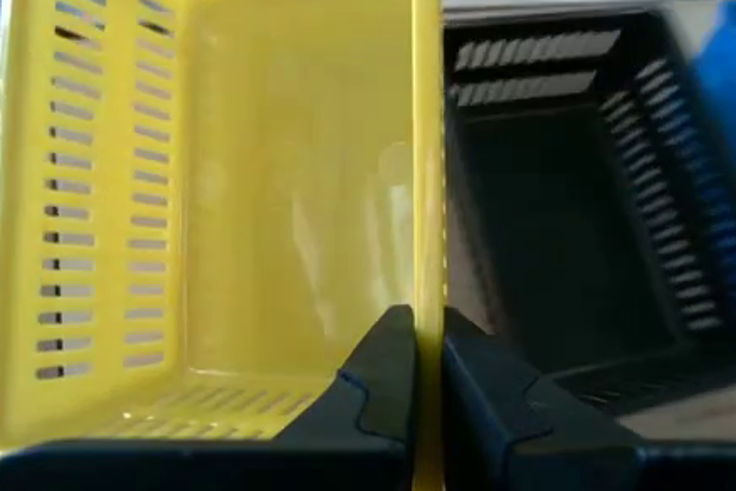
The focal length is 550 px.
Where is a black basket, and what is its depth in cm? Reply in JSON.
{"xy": [637, 301], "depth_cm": 29.6}
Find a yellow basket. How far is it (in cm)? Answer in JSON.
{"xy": [219, 219], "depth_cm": 17.7}
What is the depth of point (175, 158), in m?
0.179
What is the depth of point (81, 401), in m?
0.142
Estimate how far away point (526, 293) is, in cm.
28.3
